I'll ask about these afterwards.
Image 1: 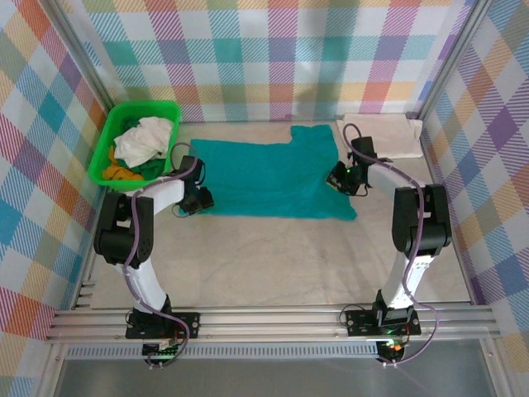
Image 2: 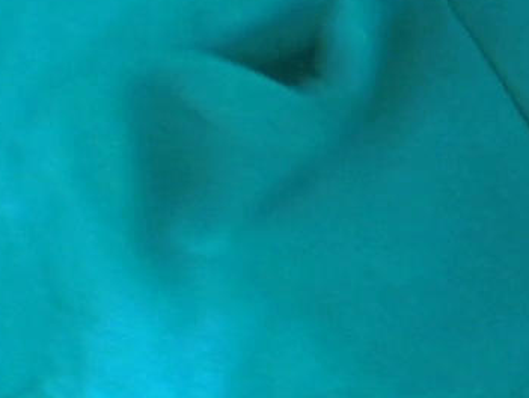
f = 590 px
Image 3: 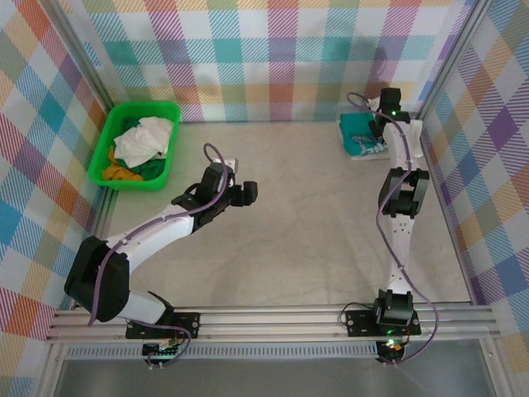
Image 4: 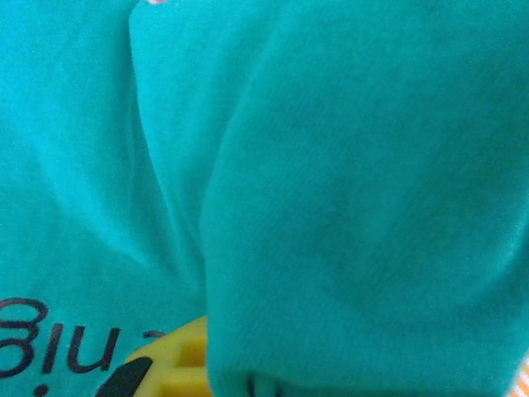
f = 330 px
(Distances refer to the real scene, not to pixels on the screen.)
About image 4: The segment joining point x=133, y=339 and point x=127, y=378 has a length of 6 centimetres.
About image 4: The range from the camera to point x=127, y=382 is 6 centimetres.
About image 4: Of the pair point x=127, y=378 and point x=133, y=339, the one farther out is point x=133, y=339.
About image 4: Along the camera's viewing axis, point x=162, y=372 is 6 centimetres out.
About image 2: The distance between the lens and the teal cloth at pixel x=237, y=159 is 14 centimetres.
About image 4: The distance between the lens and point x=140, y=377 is 6 centimetres.
